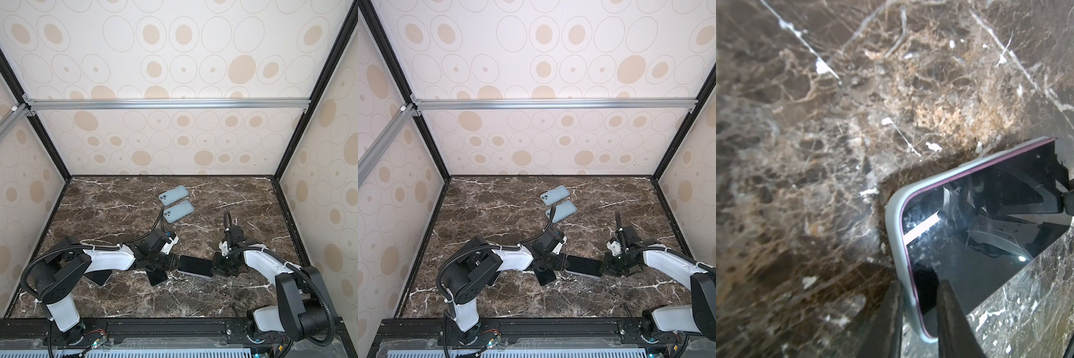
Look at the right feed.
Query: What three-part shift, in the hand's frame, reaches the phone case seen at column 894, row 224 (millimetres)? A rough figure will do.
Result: Head 10 mm left, 33 mm up and 8 mm forward.
